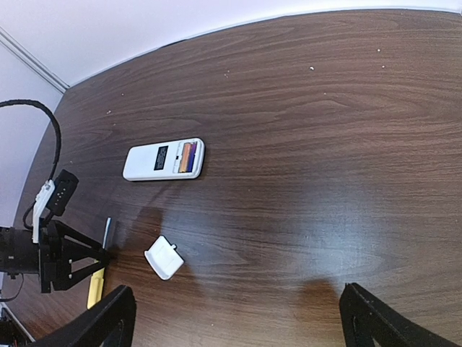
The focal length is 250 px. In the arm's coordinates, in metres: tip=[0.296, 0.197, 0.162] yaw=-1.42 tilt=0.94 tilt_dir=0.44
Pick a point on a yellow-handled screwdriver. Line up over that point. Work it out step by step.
Yellow-handled screwdriver: at (97, 282)
Going straight down, the gripper lands at: (294, 292)
Gap right in the image ≈ -0.270 m
Gap up in the image ≈ 0.000 m
Image right, in the arm's axes = (cos(yaw), sin(yaw)) = (cos(-1.42), sin(-1.42)) = (0.150, -0.989)
Image up, in the arm's axes = (-sin(yaw), cos(yaw)) = (0.989, 0.150)
Move = gap right · image right + gap up · image up = -0.270 · (0.150, -0.989) + 0.000 · (0.989, 0.150) = (-0.041, 0.267) m
Goal = tip + move = (0.296, 0.197) + (-0.041, 0.267) = (0.255, 0.464) m
Distance to move = √((-0.041)² + 0.267²) = 0.270 m
Lined up before moving (within 0.02 m)? 0.270 ≥ 0.02, so no
